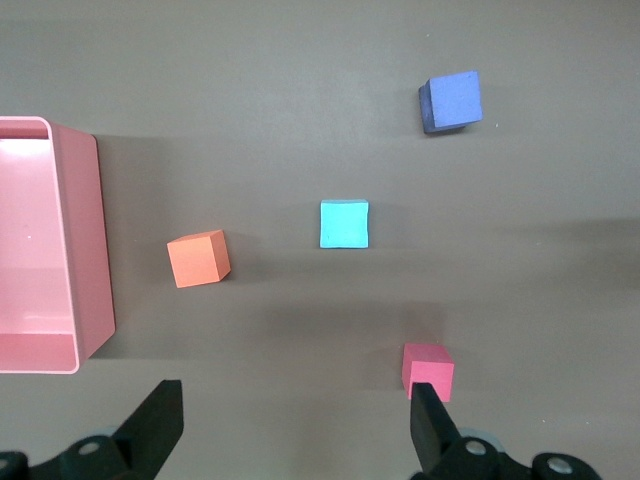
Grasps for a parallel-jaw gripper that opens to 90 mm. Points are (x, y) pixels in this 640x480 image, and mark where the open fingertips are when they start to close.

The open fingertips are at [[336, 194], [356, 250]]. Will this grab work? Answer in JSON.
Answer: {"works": true}

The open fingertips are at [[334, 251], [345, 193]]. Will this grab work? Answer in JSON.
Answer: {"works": true}

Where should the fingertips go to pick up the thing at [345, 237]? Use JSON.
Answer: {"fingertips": [[314, 222], [372, 222]]}

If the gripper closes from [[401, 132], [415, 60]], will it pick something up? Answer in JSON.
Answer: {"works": false, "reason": "slips"}

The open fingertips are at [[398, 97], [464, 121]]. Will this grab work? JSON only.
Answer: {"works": false, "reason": "finger_hits_object"}

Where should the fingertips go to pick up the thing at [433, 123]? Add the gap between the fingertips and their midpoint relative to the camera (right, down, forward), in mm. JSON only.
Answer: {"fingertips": [[440, 139], [456, 68]], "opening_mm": 89, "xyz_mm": [160, -179, 493]}

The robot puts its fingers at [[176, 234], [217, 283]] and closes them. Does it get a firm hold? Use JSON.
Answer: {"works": true}

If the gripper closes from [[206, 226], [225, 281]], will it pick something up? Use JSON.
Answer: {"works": true}

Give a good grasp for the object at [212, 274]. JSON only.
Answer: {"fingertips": [[174, 238], [228, 274]]}

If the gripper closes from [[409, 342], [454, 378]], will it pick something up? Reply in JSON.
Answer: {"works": true}

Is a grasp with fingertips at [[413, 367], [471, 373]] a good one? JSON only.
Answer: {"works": false, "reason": "finger_hits_object"}

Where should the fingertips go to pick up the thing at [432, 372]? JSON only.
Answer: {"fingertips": [[396, 363], [455, 373]]}

